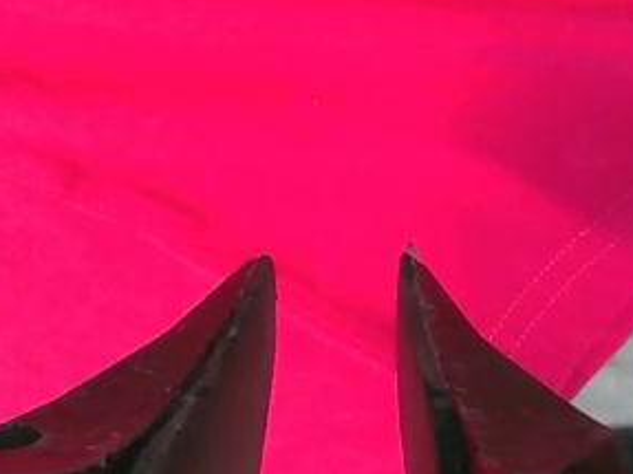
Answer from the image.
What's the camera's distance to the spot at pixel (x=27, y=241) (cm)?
That's 23.7 centimetres.
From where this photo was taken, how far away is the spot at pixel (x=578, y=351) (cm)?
22.3 centimetres or so.
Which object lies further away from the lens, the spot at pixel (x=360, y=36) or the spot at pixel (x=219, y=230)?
My answer is the spot at pixel (x=219, y=230).
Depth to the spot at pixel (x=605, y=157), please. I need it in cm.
It's 19.3 centimetres away.
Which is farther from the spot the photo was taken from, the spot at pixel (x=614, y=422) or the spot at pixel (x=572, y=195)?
The spot at pixel (x=614, y=422) is more distant.
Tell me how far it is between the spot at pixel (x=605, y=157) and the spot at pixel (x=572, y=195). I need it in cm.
Close to 1.2 centimetres.
